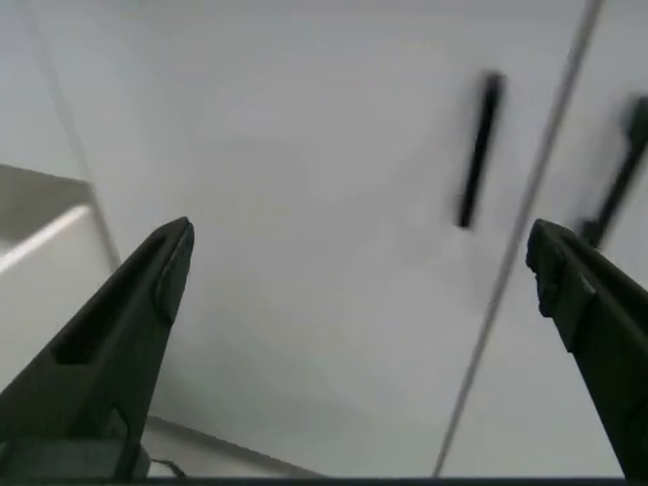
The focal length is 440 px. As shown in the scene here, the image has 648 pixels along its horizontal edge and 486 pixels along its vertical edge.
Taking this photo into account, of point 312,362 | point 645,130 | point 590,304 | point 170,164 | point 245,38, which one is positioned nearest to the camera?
point 590,304

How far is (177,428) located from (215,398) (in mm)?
157

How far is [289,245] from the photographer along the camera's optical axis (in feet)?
1.275

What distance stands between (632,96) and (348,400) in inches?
15.86

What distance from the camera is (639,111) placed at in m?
0.233

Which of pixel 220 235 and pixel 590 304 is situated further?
pixel 220 235

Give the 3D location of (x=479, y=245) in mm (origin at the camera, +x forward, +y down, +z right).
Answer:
(329, 2, 118)

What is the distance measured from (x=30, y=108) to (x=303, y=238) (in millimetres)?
273

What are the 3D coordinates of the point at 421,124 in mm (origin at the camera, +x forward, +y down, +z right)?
(287, -78, 64)

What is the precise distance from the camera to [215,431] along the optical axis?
2.211ft

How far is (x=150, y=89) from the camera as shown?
0.337 metres

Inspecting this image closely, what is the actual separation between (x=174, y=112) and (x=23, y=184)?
0.346 metres

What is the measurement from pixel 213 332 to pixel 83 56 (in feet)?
1.006

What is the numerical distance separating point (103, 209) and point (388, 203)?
0.292 m

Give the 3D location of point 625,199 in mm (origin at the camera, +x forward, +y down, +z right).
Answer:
(275, -28, 193)

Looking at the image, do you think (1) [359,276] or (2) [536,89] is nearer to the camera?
(2) [536,89]

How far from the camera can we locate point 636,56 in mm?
229

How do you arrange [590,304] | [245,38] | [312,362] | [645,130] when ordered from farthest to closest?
[312,362] > [245,38] > [645,130] > [590,304]

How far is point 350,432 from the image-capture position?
0.550 m

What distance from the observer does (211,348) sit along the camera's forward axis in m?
0.533

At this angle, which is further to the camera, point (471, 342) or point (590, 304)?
point (471, 342)

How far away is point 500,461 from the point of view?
0.491 metres

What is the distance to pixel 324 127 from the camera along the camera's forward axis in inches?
12.20
